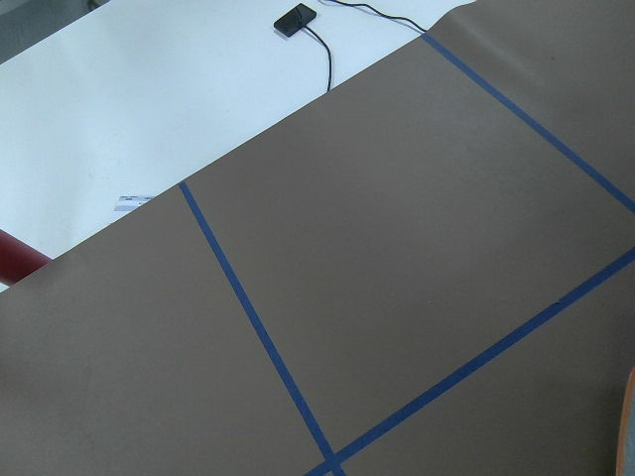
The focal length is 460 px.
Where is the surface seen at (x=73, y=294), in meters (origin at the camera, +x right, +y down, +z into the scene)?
(-0.289, 0.064, 0.546)

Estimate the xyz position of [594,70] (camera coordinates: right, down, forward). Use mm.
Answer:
(401, -245, 663)

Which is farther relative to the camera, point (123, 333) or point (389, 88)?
point (389, 88)

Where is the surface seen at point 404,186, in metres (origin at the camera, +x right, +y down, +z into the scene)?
(0.112, -0.068, 0.592)

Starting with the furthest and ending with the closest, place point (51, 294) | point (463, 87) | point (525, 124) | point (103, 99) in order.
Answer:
point (103, 99) > point (463, 87) > point (525, 124) > point (51, 294)

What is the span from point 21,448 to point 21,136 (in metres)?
0.609

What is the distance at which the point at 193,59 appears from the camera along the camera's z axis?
924 mm

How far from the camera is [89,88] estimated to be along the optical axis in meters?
0.901

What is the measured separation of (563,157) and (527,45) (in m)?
0.220

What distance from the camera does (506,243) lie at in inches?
21.13

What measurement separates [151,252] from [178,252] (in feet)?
0.112

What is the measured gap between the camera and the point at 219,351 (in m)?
0.498

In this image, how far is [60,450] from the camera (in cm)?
45.6

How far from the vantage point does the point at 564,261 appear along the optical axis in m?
0.515

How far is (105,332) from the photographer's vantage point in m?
0.518

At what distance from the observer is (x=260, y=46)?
3.056 ft

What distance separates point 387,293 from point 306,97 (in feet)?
1.539

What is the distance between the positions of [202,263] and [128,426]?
0.192 meters

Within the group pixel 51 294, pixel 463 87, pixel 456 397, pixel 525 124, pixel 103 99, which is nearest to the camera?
pixel 456 397

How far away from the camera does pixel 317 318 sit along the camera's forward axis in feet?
1.671

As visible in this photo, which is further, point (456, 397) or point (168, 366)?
point (168, 366)

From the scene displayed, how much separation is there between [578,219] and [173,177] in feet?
1.966

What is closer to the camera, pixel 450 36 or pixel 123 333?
pixel 123 333
